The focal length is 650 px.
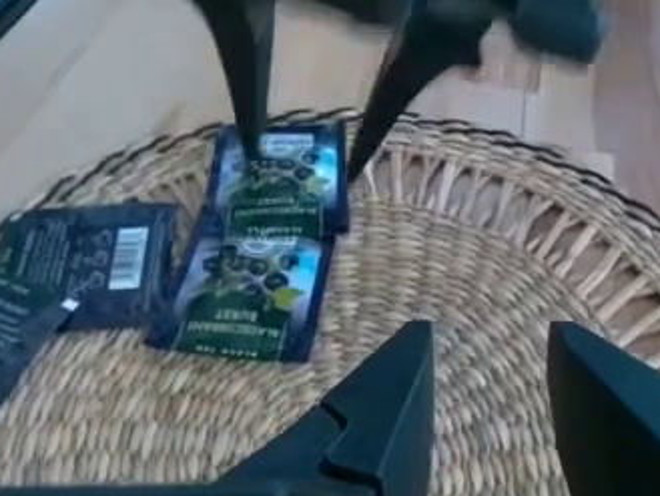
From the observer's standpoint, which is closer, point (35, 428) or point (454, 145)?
point (35, 428)

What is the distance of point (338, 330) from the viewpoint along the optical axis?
27.2 centimetres

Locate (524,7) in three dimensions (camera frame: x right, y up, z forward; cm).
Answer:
(6.1, 7.6, 19.8)

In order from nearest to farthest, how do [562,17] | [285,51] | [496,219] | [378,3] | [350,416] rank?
[350,416]
[378,3]
[562,17]
[496,219]
[285,51]

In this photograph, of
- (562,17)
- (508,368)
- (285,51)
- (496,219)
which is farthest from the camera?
(285,51)

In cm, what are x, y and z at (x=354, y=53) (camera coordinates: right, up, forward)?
(1.5, 11.3, 38.2)

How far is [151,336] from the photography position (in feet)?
0.90

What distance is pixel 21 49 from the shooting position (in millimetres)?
399

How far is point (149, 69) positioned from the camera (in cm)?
38.2

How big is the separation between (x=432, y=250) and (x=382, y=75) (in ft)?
0.29

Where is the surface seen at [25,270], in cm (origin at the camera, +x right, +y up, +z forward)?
(-12.5, -0.9, 29.5)

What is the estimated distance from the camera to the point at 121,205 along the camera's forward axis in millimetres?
313

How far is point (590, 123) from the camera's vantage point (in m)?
0.34

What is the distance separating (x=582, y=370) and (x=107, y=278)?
0.795 feet

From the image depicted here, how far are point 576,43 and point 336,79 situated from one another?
18.6cm

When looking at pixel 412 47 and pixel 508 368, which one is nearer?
pixel 412 47

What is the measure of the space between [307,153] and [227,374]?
0.379 ft

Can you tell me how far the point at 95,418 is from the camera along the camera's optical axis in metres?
0.26

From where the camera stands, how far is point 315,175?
31.4 cm

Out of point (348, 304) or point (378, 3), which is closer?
point (378, 3)

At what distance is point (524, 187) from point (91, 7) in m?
0.29

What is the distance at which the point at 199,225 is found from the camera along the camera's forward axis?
302 millimetres
